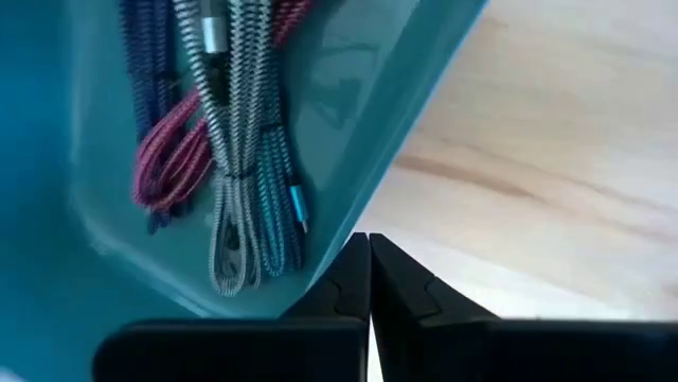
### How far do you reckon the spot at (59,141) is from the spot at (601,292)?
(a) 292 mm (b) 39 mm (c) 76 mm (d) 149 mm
(a) 292 mm

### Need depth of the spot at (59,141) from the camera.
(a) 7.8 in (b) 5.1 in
(a) 7.8 in

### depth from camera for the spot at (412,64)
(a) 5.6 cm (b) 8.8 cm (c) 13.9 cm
(c) 13.9 cm

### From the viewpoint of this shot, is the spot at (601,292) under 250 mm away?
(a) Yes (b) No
(a) Yes

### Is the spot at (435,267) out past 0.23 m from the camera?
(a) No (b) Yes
(a) No

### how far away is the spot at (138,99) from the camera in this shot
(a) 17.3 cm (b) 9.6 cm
(a) 17.3 cm

